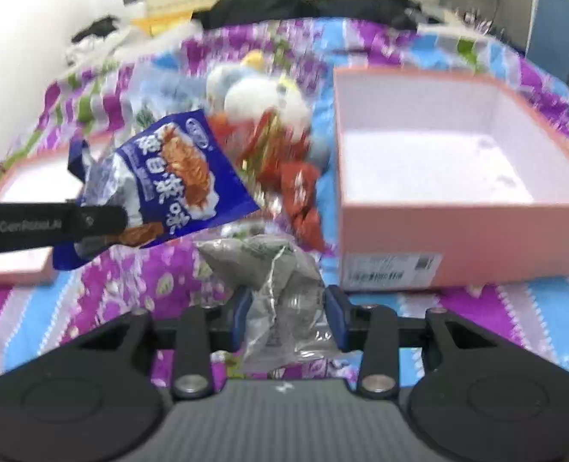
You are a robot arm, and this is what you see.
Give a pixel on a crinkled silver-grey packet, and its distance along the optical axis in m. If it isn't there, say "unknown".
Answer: x=276, y=285, 0.134 m
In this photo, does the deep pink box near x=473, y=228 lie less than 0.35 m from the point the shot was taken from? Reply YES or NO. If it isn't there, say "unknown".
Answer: YES
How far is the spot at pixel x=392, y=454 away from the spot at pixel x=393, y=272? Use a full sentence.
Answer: Going straight from the spot at pixel x=392, y=454 to the spot at pixel x=393, y=272 covers 0.263 m.
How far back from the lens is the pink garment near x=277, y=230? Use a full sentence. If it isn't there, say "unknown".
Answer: unknown
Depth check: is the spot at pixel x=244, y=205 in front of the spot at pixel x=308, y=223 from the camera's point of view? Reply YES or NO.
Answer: YES
